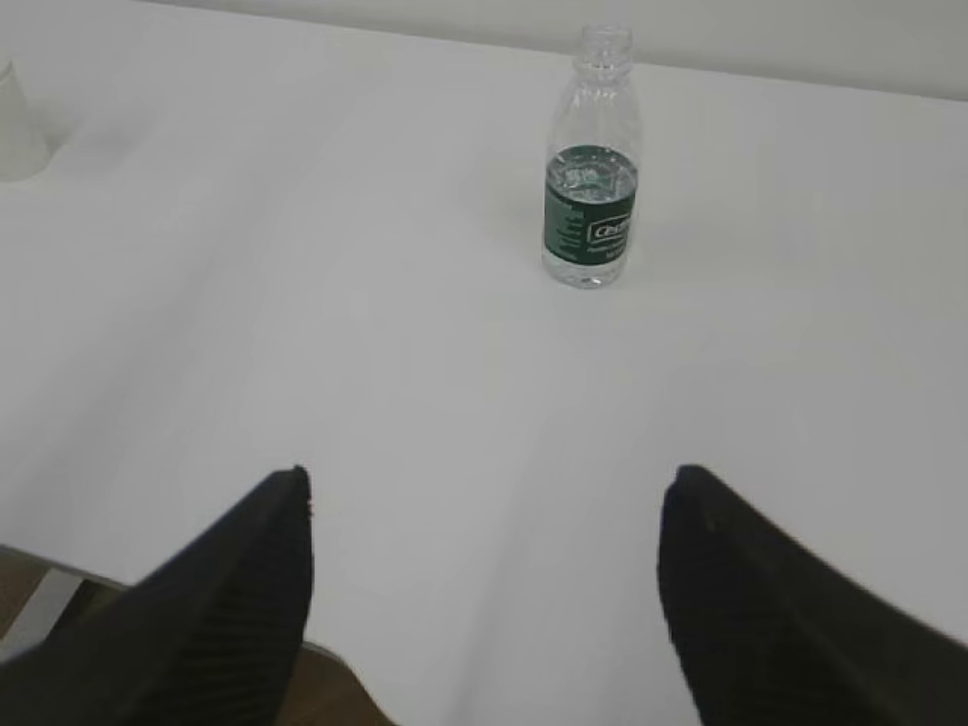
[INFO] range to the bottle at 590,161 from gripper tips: 35 cm
